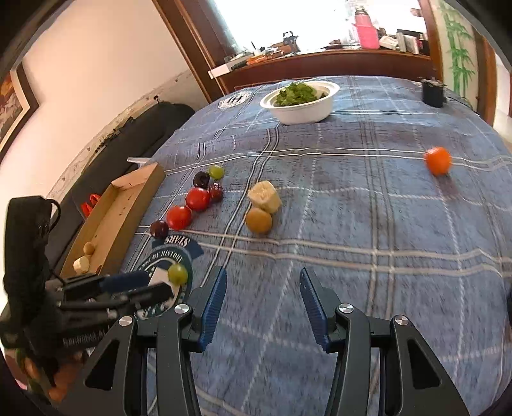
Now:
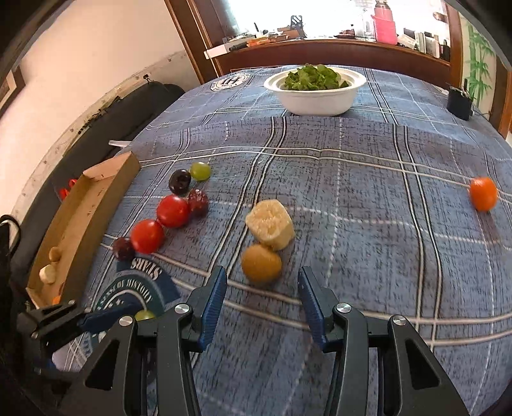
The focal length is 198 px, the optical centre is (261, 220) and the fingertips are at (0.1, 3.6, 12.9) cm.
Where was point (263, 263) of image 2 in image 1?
[259, 217]
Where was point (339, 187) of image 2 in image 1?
[313, 171]
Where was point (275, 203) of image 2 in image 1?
[266, 182]
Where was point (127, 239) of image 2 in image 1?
[162, 221]
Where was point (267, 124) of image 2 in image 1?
[264, 134]
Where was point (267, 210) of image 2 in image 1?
[261, 186]
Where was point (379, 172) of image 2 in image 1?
[346, 158]
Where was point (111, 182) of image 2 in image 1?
[142, 187]
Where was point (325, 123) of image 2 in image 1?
[307, 129]
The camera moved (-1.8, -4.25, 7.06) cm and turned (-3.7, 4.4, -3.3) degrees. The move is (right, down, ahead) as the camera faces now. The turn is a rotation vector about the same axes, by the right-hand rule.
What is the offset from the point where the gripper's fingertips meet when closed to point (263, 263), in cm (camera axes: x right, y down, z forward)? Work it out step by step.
Same point in image 1: (259, 217)
Lens distortion: small
With the camera's turn undone = (259, 217) rotated by (3.7, -4.4, 3.3) degrees = (244, 204)
Disparity in y = 204 - 263 = -59 px
Pixels from centre = 204 - 220 = -16 px
Depth = (focal length × move down - pixels from centre × move ahead) / disparity = (198 × (-4.25) - (-16) × 7.06) / (-59) = (-841.5 - (-112.96)) / (-59) = -728.54 / (-59) = 12.3 cm
Right of the camera = (x - centre x) × depth / focal length = (263 - 261) × 12.3 / 198 = 0.1 cm
Down from the camera = (y - centre y) × depth / focal length = (263 - 220) × 12.3 / 198 = 2.7 cm
Offset = (right, down, depth) - fingertips = (0.1, 2.7, 12.3) - (0.1, 3.6, 12.9) = (0.0, -0.9, -0.6) cm
Between the fingers? yes
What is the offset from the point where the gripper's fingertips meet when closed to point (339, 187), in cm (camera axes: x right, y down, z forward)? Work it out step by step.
Same point in image 1: (313, 171)
Lens distortion: small
With the camera's turn undone = (313, 171) rotated by (3.7, -4.4, 3.3) degrees = (301, 161)
Disparity in x = 301 - 339 = -38 px
Pixels from centre = 301 - 261 = 40 px
Depth = (focal length × move right - pixels from centre × move ahead) / disparity = (198 × (-1.8) - 40 × 7.06) / (-38) = (-356.4 - 282.4) / (-38) = -638.8 / (-38) = 16.8 cm
Right of the camera ≈ 7.1 cm
Down from the camera ≈ -3.0 cm
Offset = (right, down, depth) - fingertips = (7.1, -3.0, 16.8) - (0.1, 3.6, 12.9) = (7.0, -6.6, 3.9) cm
Between the fingers? no
